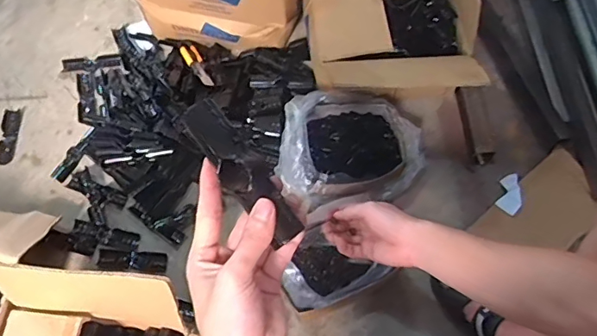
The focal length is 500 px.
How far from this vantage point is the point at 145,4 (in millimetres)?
1013

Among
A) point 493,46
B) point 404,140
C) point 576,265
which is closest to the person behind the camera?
point 576,265

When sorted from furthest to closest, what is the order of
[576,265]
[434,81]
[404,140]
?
[404,140] → [434,81] → [576,265]

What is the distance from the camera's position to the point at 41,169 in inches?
39.99

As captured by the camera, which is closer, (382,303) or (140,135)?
(382,303)

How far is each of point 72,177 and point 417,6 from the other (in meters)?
0.754

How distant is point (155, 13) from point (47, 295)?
598mm

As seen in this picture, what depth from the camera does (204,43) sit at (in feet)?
3.584

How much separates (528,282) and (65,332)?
61.1 centimetres

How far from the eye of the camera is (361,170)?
3.009ft

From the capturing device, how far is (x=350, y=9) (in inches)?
38.31

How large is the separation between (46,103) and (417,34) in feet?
2.597

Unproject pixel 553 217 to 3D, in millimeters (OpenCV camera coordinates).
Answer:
(468, 91, 915)

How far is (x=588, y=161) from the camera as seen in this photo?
93.8 centimetres

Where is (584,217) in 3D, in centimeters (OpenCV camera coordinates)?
(52.1, 9.0, 91.0)

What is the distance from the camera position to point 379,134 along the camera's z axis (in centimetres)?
95.0

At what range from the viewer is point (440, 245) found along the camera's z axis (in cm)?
60.8

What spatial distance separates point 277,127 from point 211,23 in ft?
0.845

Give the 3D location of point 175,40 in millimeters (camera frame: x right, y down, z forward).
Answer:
(-270, -279, 1096)

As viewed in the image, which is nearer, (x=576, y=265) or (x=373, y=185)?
(x=576, y=265)

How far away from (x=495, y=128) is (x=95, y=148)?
2.583 ft

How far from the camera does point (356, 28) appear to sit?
96.0 cm

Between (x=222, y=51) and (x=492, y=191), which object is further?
(x=222, y=51)
